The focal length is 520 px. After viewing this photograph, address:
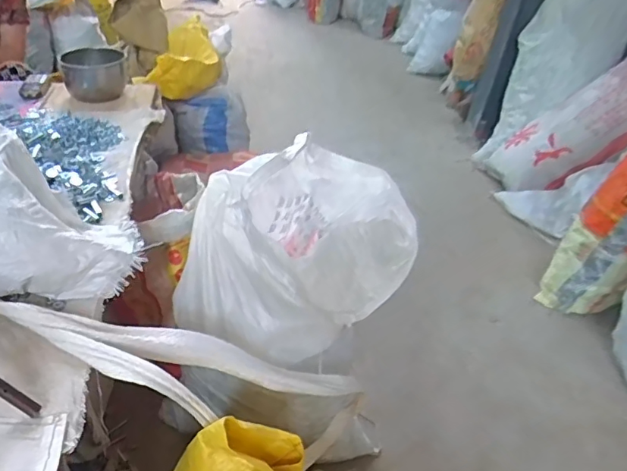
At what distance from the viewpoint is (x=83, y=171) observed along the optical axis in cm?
89.4

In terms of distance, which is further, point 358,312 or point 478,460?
point 478,460

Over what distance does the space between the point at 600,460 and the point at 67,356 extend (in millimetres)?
1109

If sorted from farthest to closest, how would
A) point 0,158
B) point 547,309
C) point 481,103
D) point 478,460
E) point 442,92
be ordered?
1. point 442,92
2. point 481,103
3. point 547,309
4. point 478,460
5. point 0,158

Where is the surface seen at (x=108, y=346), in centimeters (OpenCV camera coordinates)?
(-24.4, 13.1, 57.8)

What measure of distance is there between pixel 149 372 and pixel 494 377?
3.240ft

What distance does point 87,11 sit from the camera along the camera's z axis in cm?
234.7

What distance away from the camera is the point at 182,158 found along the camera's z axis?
1455 millimetres

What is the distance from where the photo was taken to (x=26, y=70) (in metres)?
1.338

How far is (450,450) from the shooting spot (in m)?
1.135

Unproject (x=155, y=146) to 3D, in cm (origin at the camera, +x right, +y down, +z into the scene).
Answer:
(-47.0, -26.0, 152.4)

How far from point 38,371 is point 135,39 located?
4.401 ft

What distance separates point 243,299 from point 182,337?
17.7 centimetres

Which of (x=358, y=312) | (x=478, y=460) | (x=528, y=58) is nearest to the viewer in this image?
(x=358, y=312)

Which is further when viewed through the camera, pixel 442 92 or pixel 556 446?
pixel 442 92

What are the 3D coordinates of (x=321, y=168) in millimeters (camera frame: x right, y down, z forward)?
(5, -108, 928)

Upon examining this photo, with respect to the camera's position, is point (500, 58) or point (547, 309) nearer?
point (547, 309)

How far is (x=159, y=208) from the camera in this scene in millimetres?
1177

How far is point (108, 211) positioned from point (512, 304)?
3.757ft

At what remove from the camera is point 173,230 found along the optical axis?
3.343 feet

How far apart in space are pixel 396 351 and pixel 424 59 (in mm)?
1764

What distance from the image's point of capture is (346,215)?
0.946 metres

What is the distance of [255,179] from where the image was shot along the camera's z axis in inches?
29.93
